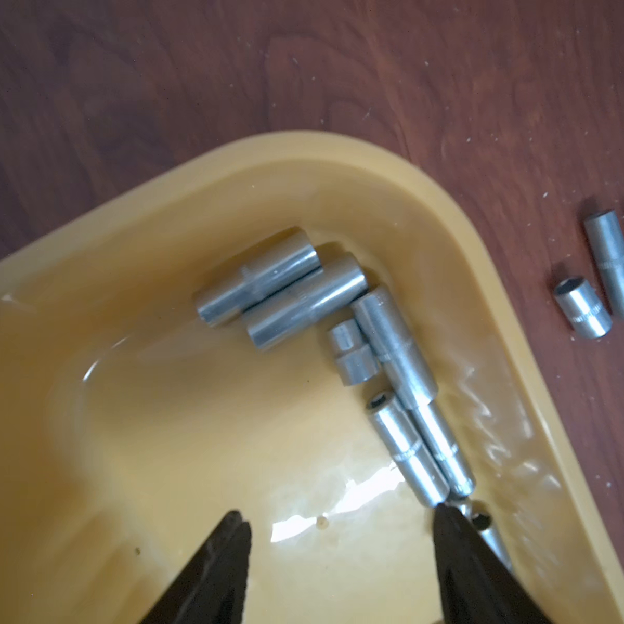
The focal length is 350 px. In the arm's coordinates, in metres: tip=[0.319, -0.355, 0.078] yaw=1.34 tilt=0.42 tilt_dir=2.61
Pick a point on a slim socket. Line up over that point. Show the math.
Slim socket: pixel (407, 453)
Where the gripper would land: (330, 426)
Offset right in the picture ≈ 0.033 m
Offset up in the picture ≈ -0.010 m
Picture right, in the arm's axes = (cos(yaw), sin(yaw)) = (cos(1.34), sin(1.34)) = (0.229, 0.973)
Picture up, in the arm's axes = (-sin(yaw), cos(yaw)) = (-0.973, 0.229)
Move = offset right × picture right + offset up × picture up = 0.033 × (0.229, 0.973) + (-0.010) × (-0.973, 0.229) = (0.017, 0.030) m
Goal = tip + move = (0.319, -0.355) + (0.017, 0.030) = (0.336, -0.325) m
Distance to move = √(0.017² + 0.030²) = 0.034 m
Lined up to begin with (within 0.02 m)? 0.034 ≥ 0.02, so no
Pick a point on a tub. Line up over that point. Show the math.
Tub: pixel (312, 437)
Where the gripper would land: (330, 426)
Offset right in the picture ≈ -0.008 m
Offset up in the picture ≈ -0.005 m
Picture right, in the arm's axes = (cos(yaw), sin(yaw)) = (cos(1.34), sin(1.34)) = (0.229, 0.973)
Picture up, in the arm's axes = (-sin(yaw), cos(yaw)) = (-0.973, 0.229)
Move = offset right × picture right + offset up × picture up = -0.008 × (0.229, 0.973) + (-0.005) × (-0.973, 0.229) = (0.003, -0.009) m
Goal = tip + move = (0.319, -0.355) + (0.003, -0.009) = (0.322, -0.364) m
Distance to move = √(0.003² + (-0.009)²) = 0.009 m
Lined up to begin with (within 0.02 m)? 0.009 < 0.02, so yes
